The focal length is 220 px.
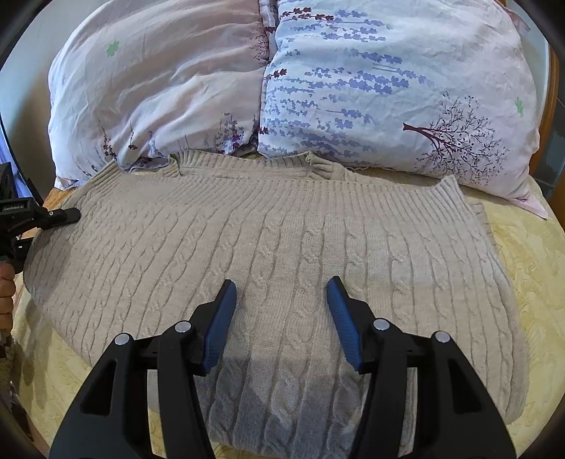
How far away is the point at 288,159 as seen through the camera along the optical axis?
219 mm

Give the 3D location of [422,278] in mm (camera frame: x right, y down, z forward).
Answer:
(86, 30, 111)

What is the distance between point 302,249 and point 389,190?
10.8 cm

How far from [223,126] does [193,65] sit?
0.310ft

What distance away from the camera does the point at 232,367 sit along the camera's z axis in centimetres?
8.7

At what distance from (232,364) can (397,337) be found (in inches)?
2.94

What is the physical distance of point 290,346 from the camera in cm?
9.5

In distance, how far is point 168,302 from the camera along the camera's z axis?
109 millimetres

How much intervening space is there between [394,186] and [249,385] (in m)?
0.197

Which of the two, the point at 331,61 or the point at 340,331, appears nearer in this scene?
the point at 340,331

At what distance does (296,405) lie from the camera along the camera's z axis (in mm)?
74

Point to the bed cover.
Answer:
(529, 268)

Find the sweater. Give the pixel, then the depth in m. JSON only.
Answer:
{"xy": [283, 247], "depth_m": 0.137}

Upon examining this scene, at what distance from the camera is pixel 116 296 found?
0.356ft

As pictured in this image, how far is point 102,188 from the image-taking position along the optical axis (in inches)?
7.97

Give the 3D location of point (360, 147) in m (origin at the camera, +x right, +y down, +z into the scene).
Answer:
(0.075, -0.078, 0.189)

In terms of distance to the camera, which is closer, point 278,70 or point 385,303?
point 385,303

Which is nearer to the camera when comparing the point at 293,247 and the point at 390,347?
the point at 390,347

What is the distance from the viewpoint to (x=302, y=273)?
0.405 feet
